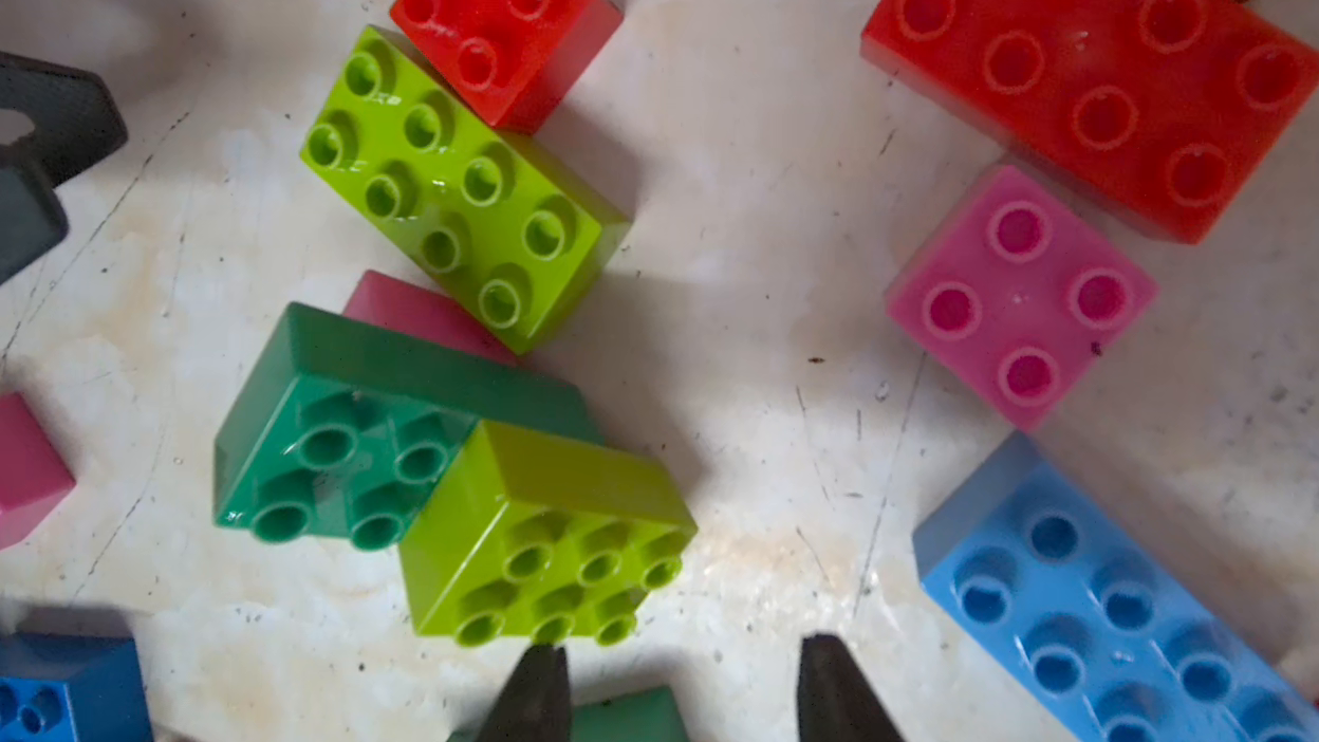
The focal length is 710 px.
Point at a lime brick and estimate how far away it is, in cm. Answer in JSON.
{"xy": [474, 200], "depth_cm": 14.0}
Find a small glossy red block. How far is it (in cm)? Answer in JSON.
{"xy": [1108, 63], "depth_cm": 11.5}
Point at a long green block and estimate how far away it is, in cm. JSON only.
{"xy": [361, 403], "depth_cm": 12.0}
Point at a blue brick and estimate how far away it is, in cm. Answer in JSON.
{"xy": [1108, 641], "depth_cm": 12.6}
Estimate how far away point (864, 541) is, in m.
0.153
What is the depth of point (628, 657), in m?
0.170
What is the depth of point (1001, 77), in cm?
11.8
